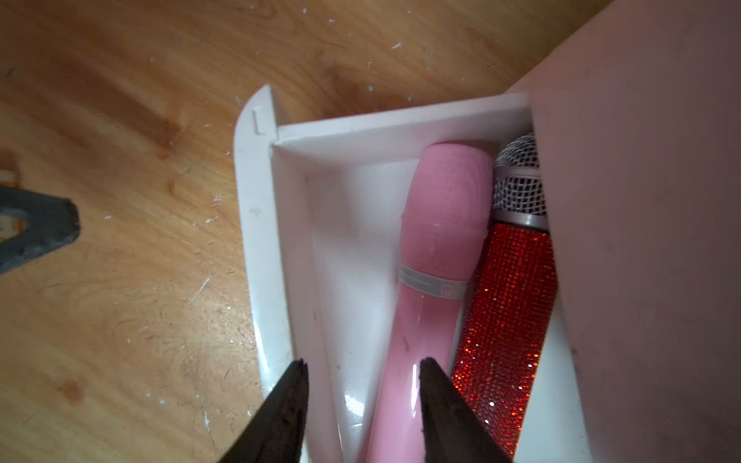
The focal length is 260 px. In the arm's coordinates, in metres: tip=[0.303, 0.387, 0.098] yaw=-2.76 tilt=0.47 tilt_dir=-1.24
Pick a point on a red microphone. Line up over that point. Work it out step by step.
Red microphone: pixel (510, 313)
Where the gripper would land: (361, 307)
Gap right in the image ≈ 0.073 m
Gap up in the image ≈ 0.011 m (measured in the arm's xy plane; from this camera angle, the point appears below the landing spot)
Image right, in the arm's axes = (cos(yaw), sin(yaw)) = (cos(-2.76), sin(-2.76)) = (-0.928, -0.372)
Image up, in the arm's axes = (-sin(yaw), cos(yaw)) = (0.372, -0.928)
Move = gap right × image right + gap up × image up = 0.073 × (-0.928, -0.372) + 0.011 × (0.372, -0.928) = (-0.064, -0.037) m
Goal = tip + move = (0.303, 0.387) + (-0.064, -0.037) = (0.239, 0.350) m
Length of the move = √((-0.064)² + (-0.037)²) = 0.074 m
Lined up to begin with (within 0.02 m)? 0.074 ≥ 0.02, so no
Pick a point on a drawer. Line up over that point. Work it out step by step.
Drawer: pixel (261, 240)
Where the gripper would land: (361, 307)
Gap right in the image ≈ -0.039 m
Gap up in the image ≈ 0.045 m
Image right, in the arm's axes = (cos(yaw), sin(yaw)) = (cos(-2.76), sin(-2.76)) = (-0.928, -0.372)
Image up, in the arm's axes = (-sin(yaw), cos(yaw)) = (0.372, -0.928)
Move = gap right × image right + gap up × image up = -0.039 × (-0.928, -0.372) + 0.045 × (0.372, -0.928) = (0.053, -0.027) m
Goal = tip + move = (0.303, 0.387) + (0.053, -0.027) = (0.356, 0.360) m
Length of the move = √(0.053² + (-0.027)²) = 0.059 m
Lined up to begin with (within 0.02 m)? 0.059 ≥ 0.02, so no
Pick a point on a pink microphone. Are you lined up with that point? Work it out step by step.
Pink microphone: pixel (437, 248)
Where the gripper would land: (361, 307)
Gap right in the image ≈ 0.037 m
Gap up in the image ≈ 0.041 m
Image right, in the arm's axes = (cos(yaw), sin(yaw)) = (cos(-2.76), sin(-2.76)) = (-0.928, -0.372)
Image up, in the arm's axes = (-sin(yaw), cos(yaw)) = (0.372, -0.928)
Move = gap right × image right + gap up × image up = 0.037 × (-0.928, -0.372) + 0.041 × (0.372, -0.928) = (-0.019, -0.052) m
Goal = tip + move = (0.303, 0.387) + (-0.019, -0.052) = (0.284, 0.335) m
Length of the move = √((-0.019)² + (-0.052)²) = 0.055 m
Lined up (within 0.02 m)? 0.055 ≥ 0.02, so no
